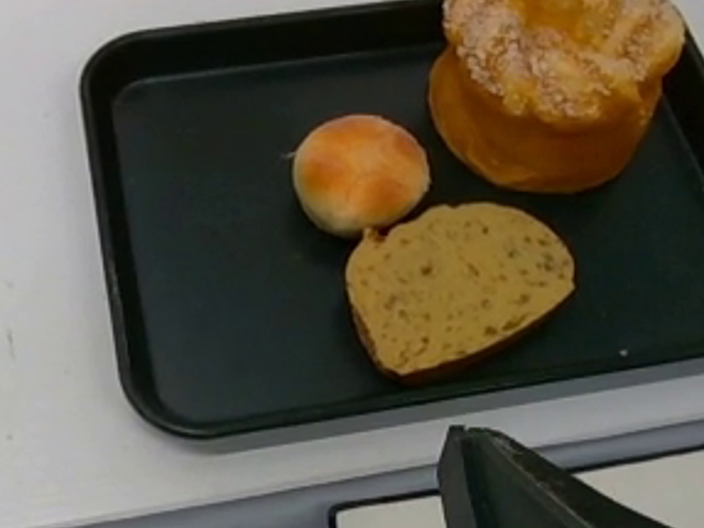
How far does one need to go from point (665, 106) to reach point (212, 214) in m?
0.265

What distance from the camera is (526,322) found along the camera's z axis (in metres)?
0.463

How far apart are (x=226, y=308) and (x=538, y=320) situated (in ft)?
0.485

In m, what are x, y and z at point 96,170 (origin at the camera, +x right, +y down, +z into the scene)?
(-0.128, -0.047, 0.475)

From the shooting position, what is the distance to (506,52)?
473mm

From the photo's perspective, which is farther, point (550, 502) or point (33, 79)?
point (33, 79)

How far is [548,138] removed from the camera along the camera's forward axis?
0.492m

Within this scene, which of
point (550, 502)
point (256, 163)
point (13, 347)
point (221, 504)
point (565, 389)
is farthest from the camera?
point (256, 163)

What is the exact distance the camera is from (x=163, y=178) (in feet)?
1.651

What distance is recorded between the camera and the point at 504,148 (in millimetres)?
509

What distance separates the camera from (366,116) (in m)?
0.542

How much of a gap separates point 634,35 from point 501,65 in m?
0.065

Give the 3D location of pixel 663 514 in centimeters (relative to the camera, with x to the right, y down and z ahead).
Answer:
(13.3, 10.9, 42.7)

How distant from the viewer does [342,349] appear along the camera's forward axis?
1.524 feet

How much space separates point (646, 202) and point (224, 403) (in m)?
0.252

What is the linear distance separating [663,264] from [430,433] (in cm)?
15.9

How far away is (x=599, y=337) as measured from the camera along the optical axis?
0.488 metres

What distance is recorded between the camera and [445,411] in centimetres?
45.8

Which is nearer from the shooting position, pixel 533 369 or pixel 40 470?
pixel 40 470

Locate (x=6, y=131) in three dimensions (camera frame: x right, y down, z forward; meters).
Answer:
(-0.186, -0.072, 0.506)

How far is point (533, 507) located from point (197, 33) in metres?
0.452

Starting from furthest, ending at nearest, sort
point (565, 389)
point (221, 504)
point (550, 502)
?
point (565, 389) > point (221, 504) > point (550, 502)
